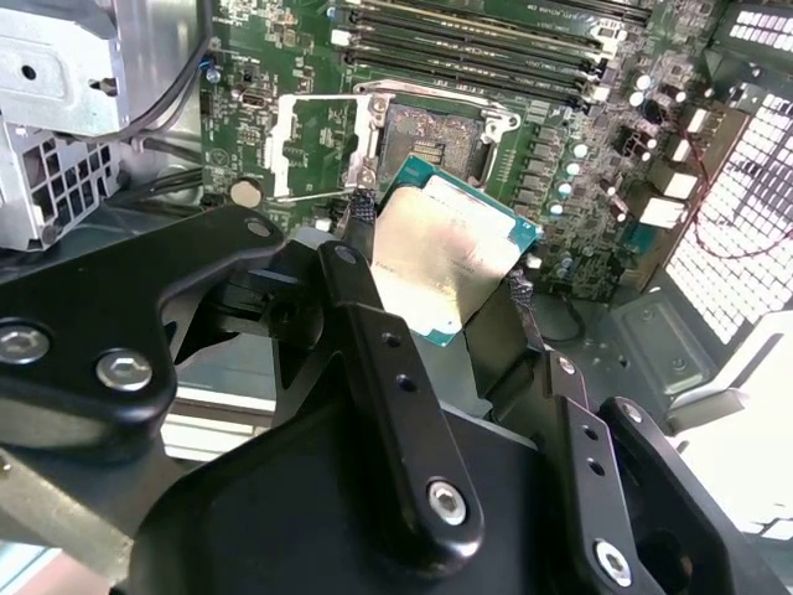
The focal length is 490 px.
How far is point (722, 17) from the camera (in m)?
0.264
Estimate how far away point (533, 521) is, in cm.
7.3
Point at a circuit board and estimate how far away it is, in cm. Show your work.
Pixel: (511, 96)
Edge pixels: (205, 150), (662, 150)
Apparent span = 662 - 205 = 457 px
Actual span ≈ 28.9 cm
Distance = focal length * actual span / apparent span = 490 * 28.9 / 457 = 31.0 cm
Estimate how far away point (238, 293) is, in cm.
10.1
